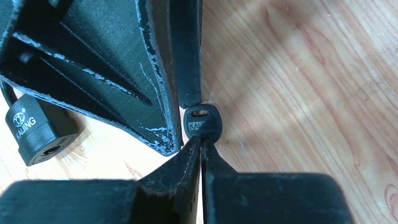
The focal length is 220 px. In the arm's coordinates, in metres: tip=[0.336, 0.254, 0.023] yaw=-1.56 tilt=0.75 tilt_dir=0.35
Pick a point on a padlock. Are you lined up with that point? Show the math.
Padlock: pixel (38, 134)
Spot straight below the gripper: (205, 138)
Gap right in the picture ≈ -0.133 m
Gap up in the picture ≈ -0.001 m
Picture right, in the arm's axes = (cos(yaw), sin(yaw)) = (cos(-1.56), sin(-1.56)) = (0.011, -1.000)
Picture up, in the arm's axes = (-sin(yaw), cos(yaw)) = (1.000, 0.011)
Move = gap right * picture right + gap up * picture up = -0.133 * (0.011, -1.000) + (-0.001) * (1.000, 0.011) = (-0.002, 0.133) m
Goal = tip + move = (0.336, 0.254) + (-0.002, 0.133) = (0.334, 0.387) m
Distance to move = sqrt((-0.002)^2 + 0.133^2) = 0.133 m
Lined up (within 0.02 m)? 0.133 >= 0.02, so no
